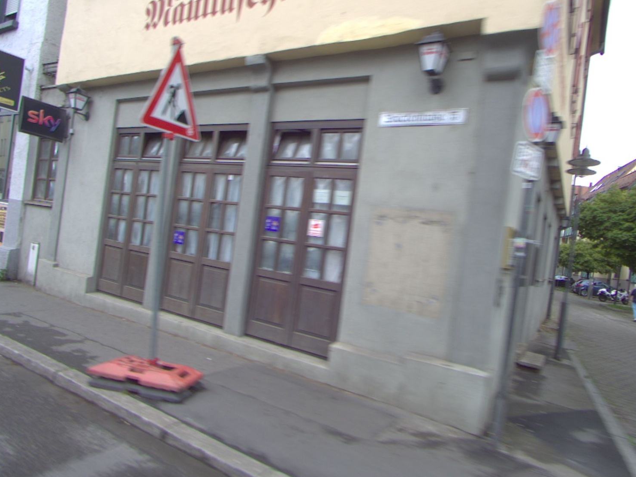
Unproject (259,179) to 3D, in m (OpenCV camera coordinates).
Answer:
(-0.72, -0.71, 5.34)

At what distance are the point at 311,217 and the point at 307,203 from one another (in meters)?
0.16

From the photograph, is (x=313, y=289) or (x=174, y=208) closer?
(x=313, y=289)

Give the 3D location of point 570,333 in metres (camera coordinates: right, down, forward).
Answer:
(6.61, 2.40, 10.55)

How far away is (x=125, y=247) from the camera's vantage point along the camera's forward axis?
269 inches

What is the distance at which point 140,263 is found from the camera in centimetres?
659

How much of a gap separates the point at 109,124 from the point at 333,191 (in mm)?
4516

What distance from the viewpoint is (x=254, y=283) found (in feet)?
17.4

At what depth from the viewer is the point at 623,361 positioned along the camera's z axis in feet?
26.4

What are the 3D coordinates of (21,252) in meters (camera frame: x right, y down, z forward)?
(-5.64, 0.26, 8.54)

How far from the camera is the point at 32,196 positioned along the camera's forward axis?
865cm

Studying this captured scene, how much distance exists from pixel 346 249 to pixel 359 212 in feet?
1.38

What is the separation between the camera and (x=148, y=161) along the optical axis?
6716 mm

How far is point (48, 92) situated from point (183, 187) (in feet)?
14.3

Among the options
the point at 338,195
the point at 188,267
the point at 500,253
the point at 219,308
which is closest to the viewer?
the point at 500,253

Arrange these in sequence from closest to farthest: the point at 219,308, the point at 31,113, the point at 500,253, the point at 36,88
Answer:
the point at 500,253, the point at 219,308, the point at 31,113, the point at 36,88

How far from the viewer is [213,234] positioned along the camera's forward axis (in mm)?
5871

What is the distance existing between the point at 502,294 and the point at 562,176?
5345 millimetres

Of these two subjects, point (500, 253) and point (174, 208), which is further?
point (174, 208)

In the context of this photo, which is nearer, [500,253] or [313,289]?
[500,253]

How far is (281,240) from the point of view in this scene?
5119 mm

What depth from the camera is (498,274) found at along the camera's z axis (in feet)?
12.5

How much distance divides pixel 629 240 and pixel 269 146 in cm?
2335
